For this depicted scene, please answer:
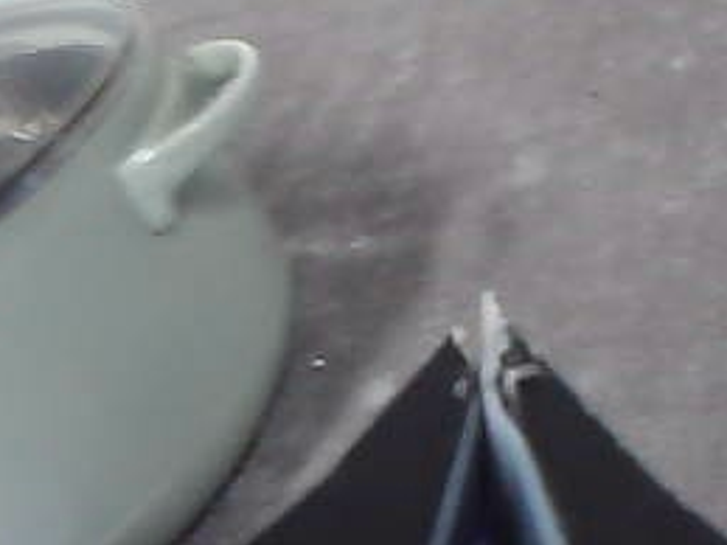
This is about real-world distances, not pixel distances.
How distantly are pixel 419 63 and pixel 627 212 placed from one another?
0.202 m

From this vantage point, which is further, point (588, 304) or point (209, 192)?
point (588, 304)

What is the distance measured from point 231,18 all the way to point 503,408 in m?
0.703

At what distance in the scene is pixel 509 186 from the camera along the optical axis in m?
0.505

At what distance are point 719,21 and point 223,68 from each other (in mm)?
241

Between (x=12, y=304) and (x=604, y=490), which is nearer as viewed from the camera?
(x=604, y=490)

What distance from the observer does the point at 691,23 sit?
54.5 cm

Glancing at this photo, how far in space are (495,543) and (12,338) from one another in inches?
10.30

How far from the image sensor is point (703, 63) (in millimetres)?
516

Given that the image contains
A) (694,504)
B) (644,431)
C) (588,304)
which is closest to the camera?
(694,504)

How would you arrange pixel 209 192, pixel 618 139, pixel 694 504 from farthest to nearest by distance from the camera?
pixel 618 139, pixel 209 192, pixel 694 504

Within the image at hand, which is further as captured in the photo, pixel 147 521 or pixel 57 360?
pixel 147 521

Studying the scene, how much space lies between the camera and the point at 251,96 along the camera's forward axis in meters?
0.382

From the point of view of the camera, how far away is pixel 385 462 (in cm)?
10.1

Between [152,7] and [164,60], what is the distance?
473 mm

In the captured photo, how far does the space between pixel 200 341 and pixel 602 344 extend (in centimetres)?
12.7

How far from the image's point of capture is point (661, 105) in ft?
1.656

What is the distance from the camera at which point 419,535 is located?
0.090 m

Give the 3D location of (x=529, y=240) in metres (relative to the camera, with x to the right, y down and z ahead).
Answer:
(0.062, -0.012, 0.472)

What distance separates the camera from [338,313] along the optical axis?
19.15 inches

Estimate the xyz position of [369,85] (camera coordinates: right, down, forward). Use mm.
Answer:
(2, -93, 631)

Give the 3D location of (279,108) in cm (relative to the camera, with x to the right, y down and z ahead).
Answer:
(-4.4, -8.5, 65.3)

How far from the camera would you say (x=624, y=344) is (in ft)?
1.330
